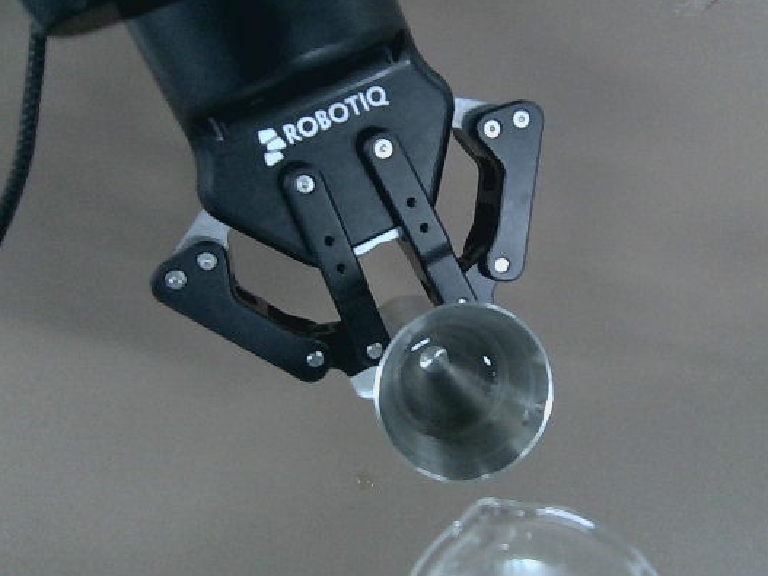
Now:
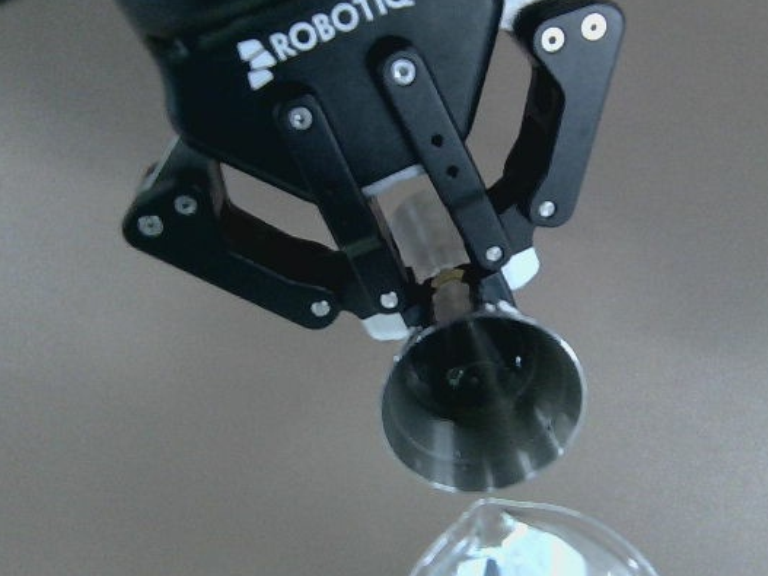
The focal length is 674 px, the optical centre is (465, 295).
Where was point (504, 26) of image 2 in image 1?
[456, 126]
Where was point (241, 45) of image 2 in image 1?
[260, 133]
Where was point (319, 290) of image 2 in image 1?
[315, 343]
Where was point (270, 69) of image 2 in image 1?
[281, 150]
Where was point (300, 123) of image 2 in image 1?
[305, 188]
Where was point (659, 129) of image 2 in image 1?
[593, 273]
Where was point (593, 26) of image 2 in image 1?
[521, 118]
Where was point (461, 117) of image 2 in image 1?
[428, 186]
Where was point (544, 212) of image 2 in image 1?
[499, 268]
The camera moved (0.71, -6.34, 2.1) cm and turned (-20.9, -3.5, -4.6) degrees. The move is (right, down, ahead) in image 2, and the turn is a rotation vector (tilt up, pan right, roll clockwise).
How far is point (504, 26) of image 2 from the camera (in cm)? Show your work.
Same point in image 1: (456, 126)
Lens distortion: small
Corrected for the turn = (456, 126) rotated by (20.9, 3.5, 4.6) degrees = (527, -175)
Disparity in y = -175 - 26 = -201 px
Pixels from centre = -175 - 295 = -470 px
Depth = (focal length × move down - pixels from centre × move ahead) / disparity = (674 × (-6.34) - (-470) × 2.1) / (-201) = (-4273.16 - (-987)) / (-201) = -3286.16 / (-201) = 16.3 cm
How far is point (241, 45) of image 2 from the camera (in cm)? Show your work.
Same point in image 1: (260, 133)
Lens distortion: small
Corrected for the turn = (260, 133) rotated by (20.9, 3.5, 4.6) degrees = (299, -179)
Disparity in y = -179 - 45 = -224 px
Pixels from centre = -179 - 295 = -474 px
Depth = (focal length × move down - pixels from centre × move ahead) / disparity = (674 × (-6.34) - (-474) × 2.1) / (-224) = (-4273.16 - (-995.4)) / (-224) = -3277.76 / (-224) = 14.6 cm
